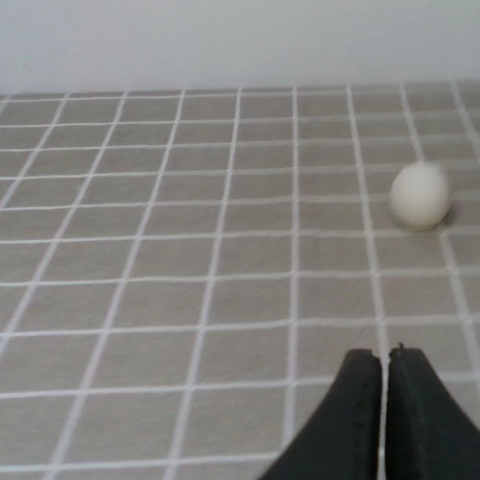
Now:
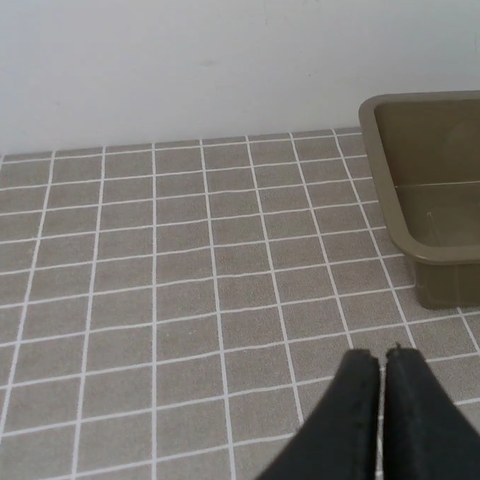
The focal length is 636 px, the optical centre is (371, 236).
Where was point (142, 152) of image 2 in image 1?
[226, 97]
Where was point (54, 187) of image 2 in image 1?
[119, 126]
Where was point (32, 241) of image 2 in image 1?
[80, 179]
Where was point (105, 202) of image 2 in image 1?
[175, 144]
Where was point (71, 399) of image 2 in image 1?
[91, 366]
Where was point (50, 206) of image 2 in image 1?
[111, 144]
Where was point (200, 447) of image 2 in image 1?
[253, 452]
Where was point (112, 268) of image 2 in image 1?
[171, 215]
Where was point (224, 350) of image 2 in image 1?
[298, 325]
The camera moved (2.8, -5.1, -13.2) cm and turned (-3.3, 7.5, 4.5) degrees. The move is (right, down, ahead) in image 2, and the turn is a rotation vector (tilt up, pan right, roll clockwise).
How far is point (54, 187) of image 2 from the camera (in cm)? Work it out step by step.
In image 1: (119, 126)
Lens distortion: small
Corrected for the turn = (119, 126) rotated by (3.3, -7.5, -4.5) degrees = (3, 105)
Disparity in y = 105 − 187 = -82 px
Pixels from centre = 105 − 236 = -131 px
Depth = (focal length × move down − pixels from centre × move ahead) ÷ disparity = (636 × (-5.1) − (-131) × (-13.2)) ÷ (-82) = (-3243.6 − 1729.2) ÷ (-82) = -4972.8 ÷ (-82) = 60.6 cm
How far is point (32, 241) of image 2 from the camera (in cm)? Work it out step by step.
In image 1: (80, 179)
Lens distortion: small
Corrected for the turn = (80, 179) rotated by (3.3, -7.5, -4.5) degrees = (-35, 165)
Disparity in y = 165 − 241 = -76 px
Pixels from centre = 165 − 236 = -71 px
Depth = (focal length × move down − pixels from centre × move ahead) ÷ disparity = (636 × (-5.1) − (-71) × (-13.2)) ÷ (-76) = (-3243.6 − 937.2) ÷ (-76) = -4180.8 ÷ (-76) = 55.0 cm
